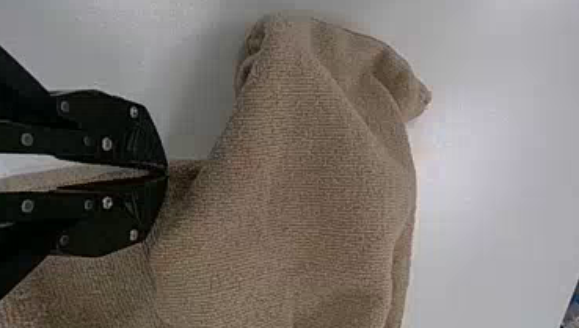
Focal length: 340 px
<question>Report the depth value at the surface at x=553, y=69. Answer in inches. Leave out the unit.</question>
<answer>13.6</answer>
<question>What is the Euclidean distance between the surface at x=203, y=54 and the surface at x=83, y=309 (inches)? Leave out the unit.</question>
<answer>6.7</answer>
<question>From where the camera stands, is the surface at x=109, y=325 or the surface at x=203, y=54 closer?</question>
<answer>surface at x=109, y=325</answer>
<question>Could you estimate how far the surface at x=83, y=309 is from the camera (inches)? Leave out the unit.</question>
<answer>7.5</answer>
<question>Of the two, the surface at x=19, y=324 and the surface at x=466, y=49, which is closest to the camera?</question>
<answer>surface at x=19, y=324</answer>
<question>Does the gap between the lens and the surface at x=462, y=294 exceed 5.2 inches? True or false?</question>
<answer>True.</answer>
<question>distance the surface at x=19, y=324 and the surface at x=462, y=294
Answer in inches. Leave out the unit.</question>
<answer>12.5</answer>
